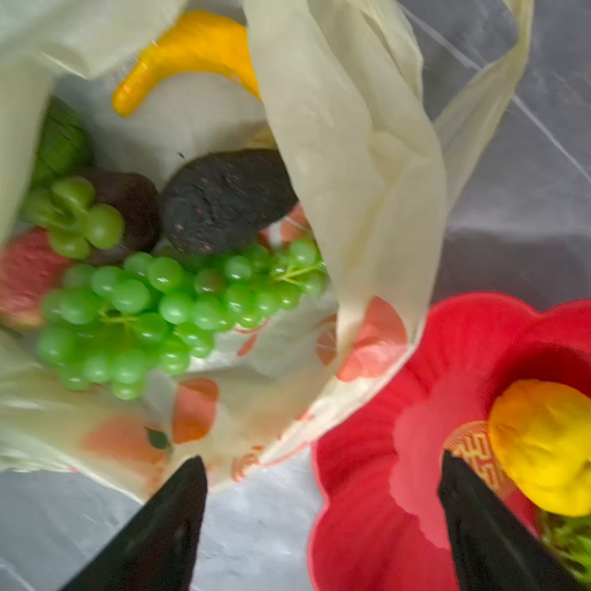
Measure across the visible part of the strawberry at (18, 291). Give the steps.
Physical size ≈ 5.4 cm
Opposite edges: (3, 322), (48, 236)
Apparent size = √((48 - 3)² + (322 - 236)²) = 97 px
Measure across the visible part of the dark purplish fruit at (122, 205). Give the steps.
Physical size ≈ 4.7 cm
Opposite edges: (117, 172), (129, 253)
Apparent size = √((129 - 117)² + (253 - 172)²) = 82 px
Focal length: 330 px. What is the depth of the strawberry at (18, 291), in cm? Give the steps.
Depth = focal length × physical size / apparent size = 330 × 5.4 / 97 = 18.4 cm
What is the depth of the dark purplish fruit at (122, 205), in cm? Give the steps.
Depth = focal length × physical size / apparent size = 330 × 4.7 / 82 = 18.9 cm
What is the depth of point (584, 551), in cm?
18.8
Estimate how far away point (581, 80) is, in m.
0.22
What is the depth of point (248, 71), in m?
0.19
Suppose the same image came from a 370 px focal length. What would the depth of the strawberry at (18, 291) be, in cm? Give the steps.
Depth = focal length × physical size / apparent size = 370 × 5.4 / 97 = 20.6 cm
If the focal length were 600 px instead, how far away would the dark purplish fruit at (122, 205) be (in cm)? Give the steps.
Depth = focal length × physical size / apparent size = 600 × 4.7 / 82 = 34.4 cm
